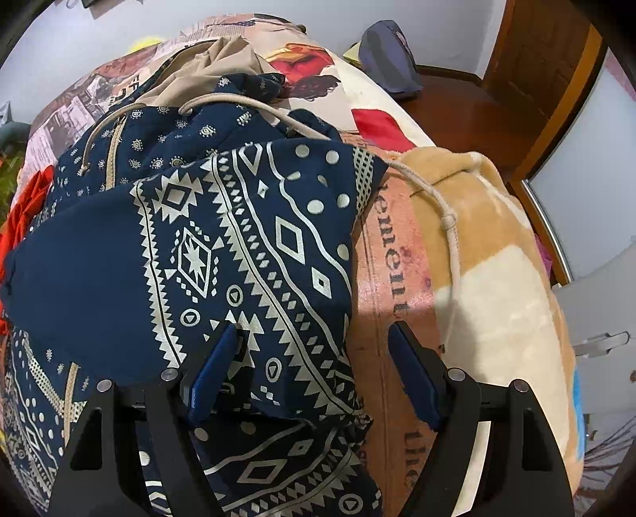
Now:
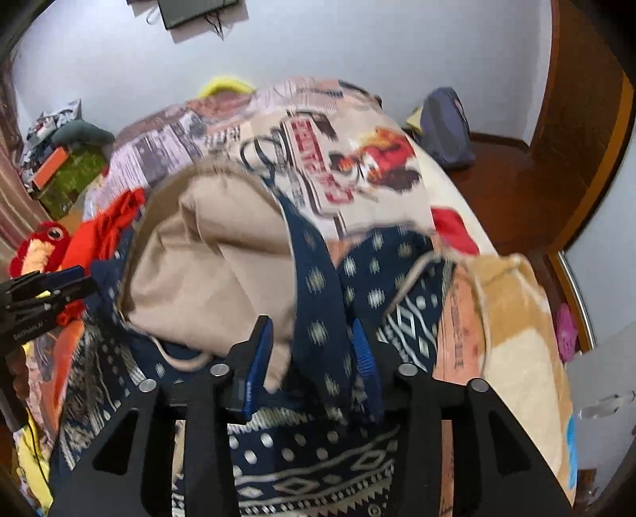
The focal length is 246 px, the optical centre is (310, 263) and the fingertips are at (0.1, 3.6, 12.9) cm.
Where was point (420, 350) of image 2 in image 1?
[313, 282]
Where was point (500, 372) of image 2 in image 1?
[472, 313]
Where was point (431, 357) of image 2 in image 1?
[336, 293]
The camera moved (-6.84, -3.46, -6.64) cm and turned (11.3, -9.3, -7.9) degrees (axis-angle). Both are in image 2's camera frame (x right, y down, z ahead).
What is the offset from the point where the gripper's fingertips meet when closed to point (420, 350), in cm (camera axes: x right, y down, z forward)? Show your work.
Same point in image 1: (313, 282)
Lens distortion: too large to triangulate
Estimated depth: about 16.8 cm
Right of the camera: about 8.5 cm
Down from the camera: about 6.7 cm
From the fingertips = (right, down, depth) - fingertips = (8.5, 6.7, 16.8) - (0.1, 3.6, 12.9) = (8.4, 3.1, 3.9) cm
Between the fingers? no
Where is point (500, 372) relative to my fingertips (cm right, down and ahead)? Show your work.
Same point in image 1: (472, 313)
Lens distortion: too large to triangulate
Estimated depth: about 15.3 cm
Right of the camera: about 16.9 cm
Down from the camera: about 9.7 cm
From the fingertips = (right, down, depth) - fingertips = (16.9, 9.7, 15.3) - (0.1, 3.6, 12.9) = (16.8, 6.1, 2.4) cm
Between the fingers? no
